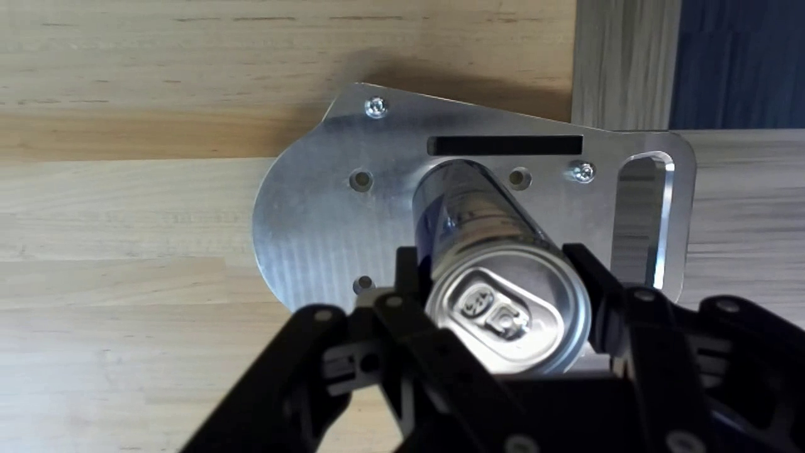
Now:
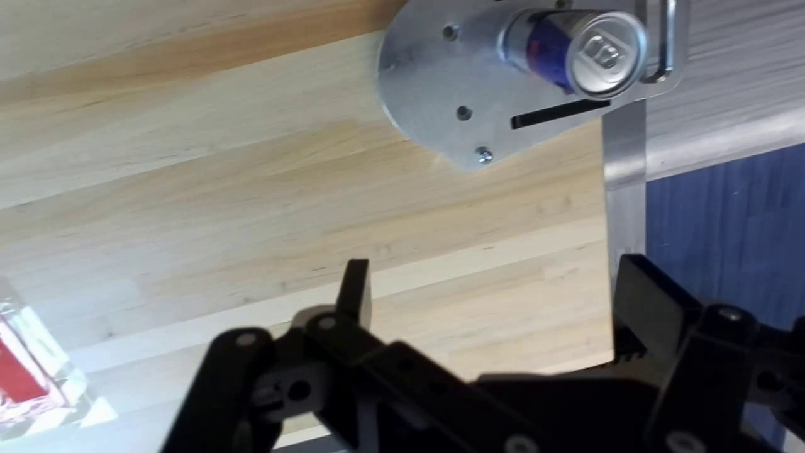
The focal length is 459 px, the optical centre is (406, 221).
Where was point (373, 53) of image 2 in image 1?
[257, 185]
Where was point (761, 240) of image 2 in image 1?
out of view
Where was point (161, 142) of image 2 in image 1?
out of view
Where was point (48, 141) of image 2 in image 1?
out of view
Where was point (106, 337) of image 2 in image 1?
out of view
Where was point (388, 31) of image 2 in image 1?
[277, 164]
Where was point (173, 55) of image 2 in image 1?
[2, 128]
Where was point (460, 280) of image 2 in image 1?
out of view
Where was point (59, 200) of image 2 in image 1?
out of view
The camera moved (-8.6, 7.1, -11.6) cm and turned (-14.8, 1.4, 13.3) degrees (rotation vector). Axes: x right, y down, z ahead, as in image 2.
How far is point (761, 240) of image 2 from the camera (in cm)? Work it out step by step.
In image 1: out of view, so can't triangulate
Estimated depth ≈ 146.1 cm
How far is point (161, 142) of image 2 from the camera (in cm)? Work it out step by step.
In image 1: out of view, so can't triangulate
Estimated depth ≈ 42.0 cm
